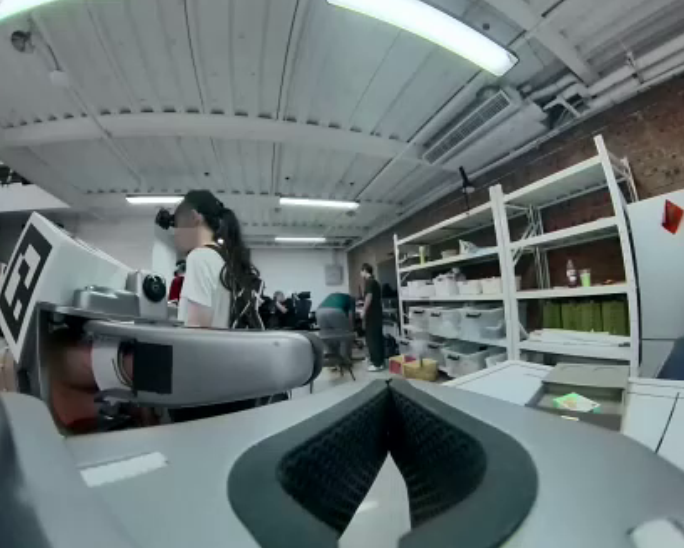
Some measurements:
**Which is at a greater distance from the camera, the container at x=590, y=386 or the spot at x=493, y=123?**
The spot at x=493, y=123.

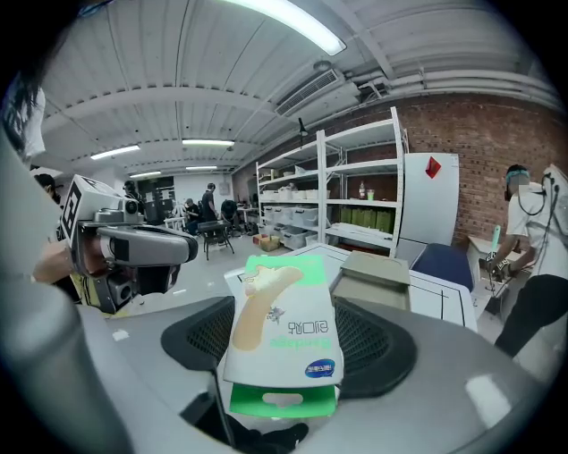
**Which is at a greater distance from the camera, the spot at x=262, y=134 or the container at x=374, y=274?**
The spot at x=262, y=134.

